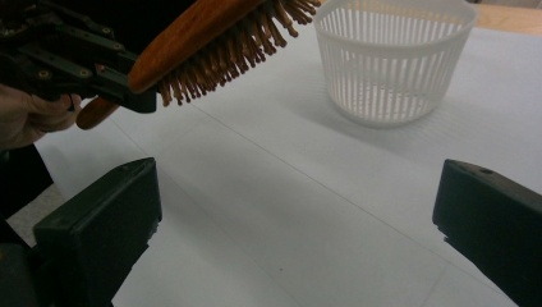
### What's the depth of the spot at (523, 280) in this frame in inches?
Around 2.6 inches.

### Range to the basket seen at (391, 60) in inches?
I'd estimate 8.8 inches.

### Along the viewing direction, how far away is the brush seen at (211, 39) in inches?
5.1 inches or so.

### Which one is closer up, the spot at (188, 253) or the spot at (219, 136)?
Pretty sure it's the spot at (188, 253).

### Where along the depth axis is the spot at (198, 26), counting from the camera in inches?
About 4.9 inches.

### the spot at (114, 65) vs the spot at (317, 68), which is further away
Probably the spot at (317, 68).

### Compute the depth of the spot at (538, 142) in camera coordinates. Measure in inches.
9.3 inches, roughly.

